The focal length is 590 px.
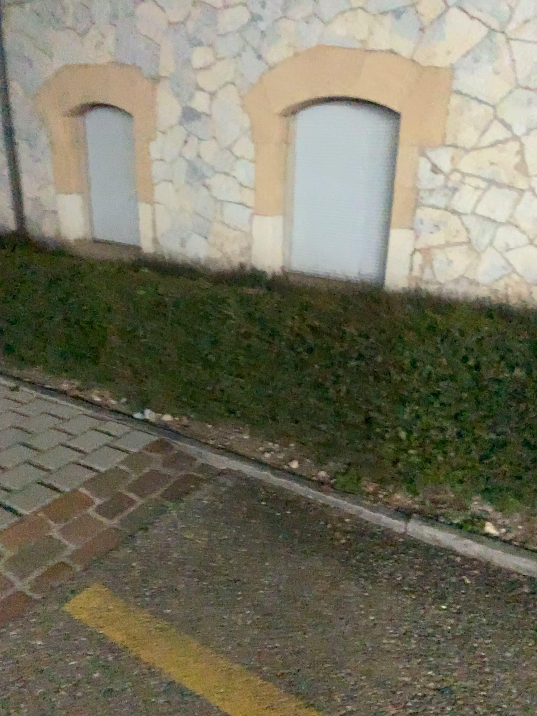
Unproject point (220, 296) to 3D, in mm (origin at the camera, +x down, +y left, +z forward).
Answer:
(-256, 221, 2818)

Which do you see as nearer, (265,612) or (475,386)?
(265,612)

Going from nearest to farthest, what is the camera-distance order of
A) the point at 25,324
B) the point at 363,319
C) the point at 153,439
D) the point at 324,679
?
the point at 324,679 < the point at 363,319 < the point at 153,439 < the point at 25,324

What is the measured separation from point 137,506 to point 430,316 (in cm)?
145

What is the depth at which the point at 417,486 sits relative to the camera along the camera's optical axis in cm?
239

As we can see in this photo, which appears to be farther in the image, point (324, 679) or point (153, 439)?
point (153, 439)

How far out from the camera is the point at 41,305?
11.7 ft

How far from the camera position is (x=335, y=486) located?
2.62 metres

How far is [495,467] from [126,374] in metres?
1.99

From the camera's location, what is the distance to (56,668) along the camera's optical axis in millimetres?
1757

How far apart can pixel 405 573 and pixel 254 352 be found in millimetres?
1116

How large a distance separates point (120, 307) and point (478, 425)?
194 centimetres

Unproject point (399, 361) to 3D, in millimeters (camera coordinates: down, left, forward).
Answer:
(41, -508, 2268)

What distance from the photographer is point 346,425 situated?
2525 mm

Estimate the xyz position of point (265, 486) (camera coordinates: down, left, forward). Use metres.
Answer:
(0.61, 0.01, 2.65)

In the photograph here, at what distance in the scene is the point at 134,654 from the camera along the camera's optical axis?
1793mm

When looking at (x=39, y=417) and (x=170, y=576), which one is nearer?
(x=170, y=576)

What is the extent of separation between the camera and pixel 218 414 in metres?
2.94

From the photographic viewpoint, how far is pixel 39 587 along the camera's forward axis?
208 cm

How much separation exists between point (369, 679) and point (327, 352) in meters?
1.20

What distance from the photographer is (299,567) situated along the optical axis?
7.07 feet

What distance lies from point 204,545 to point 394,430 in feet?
2.87

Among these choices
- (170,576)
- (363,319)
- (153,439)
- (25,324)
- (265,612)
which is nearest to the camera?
(265,612)
